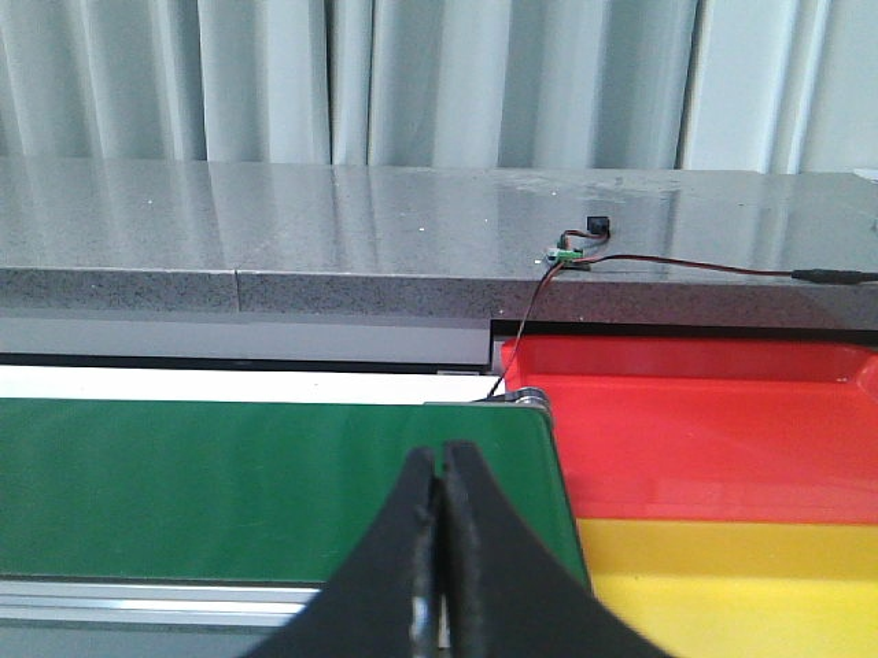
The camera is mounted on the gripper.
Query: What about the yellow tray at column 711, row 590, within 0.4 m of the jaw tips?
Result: yes
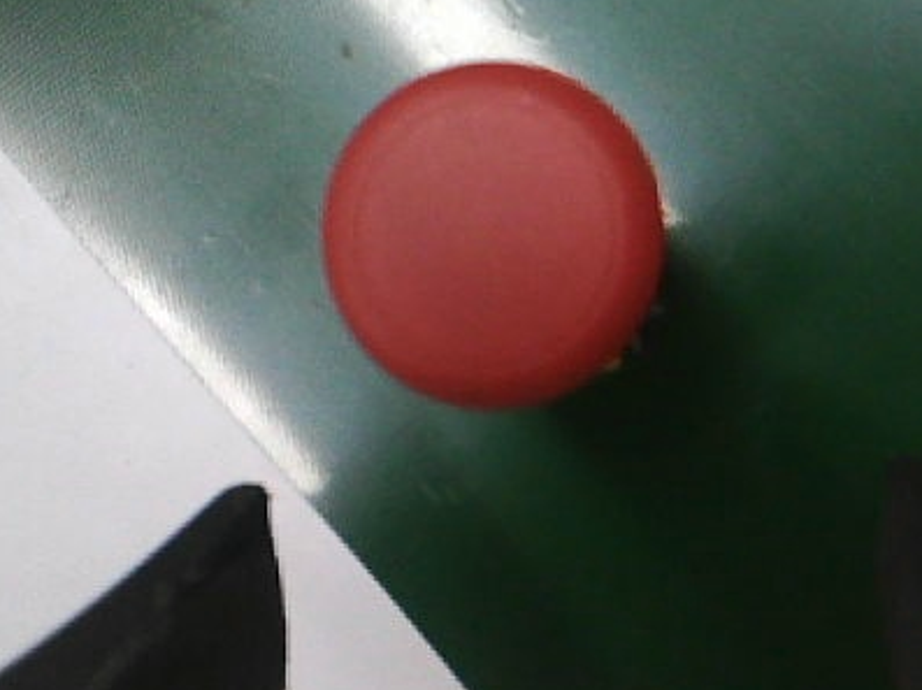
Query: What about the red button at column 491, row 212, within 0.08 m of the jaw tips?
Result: yes
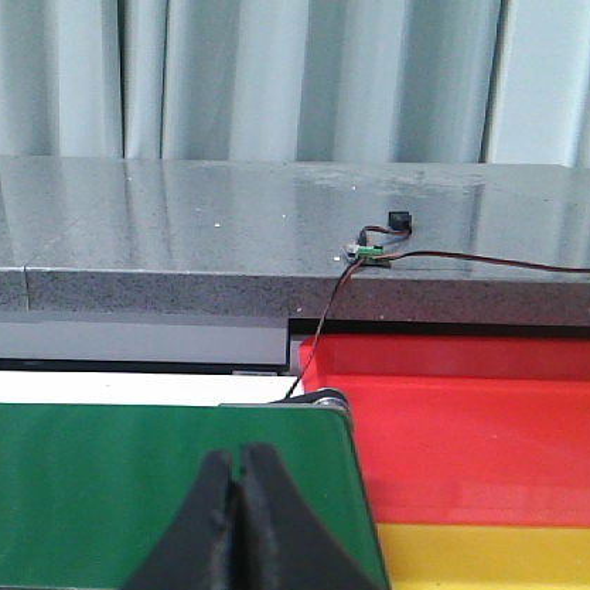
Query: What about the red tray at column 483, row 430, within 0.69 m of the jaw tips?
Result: yes
